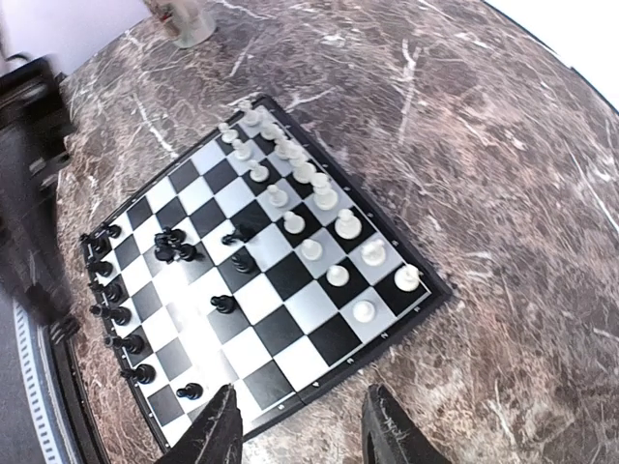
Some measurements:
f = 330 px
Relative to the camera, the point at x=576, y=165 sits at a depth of 25.4 cm.
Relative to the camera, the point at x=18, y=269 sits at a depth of 9.9 cm.
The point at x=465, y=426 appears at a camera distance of 20.8 cm.
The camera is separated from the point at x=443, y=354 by 23.4 cm.
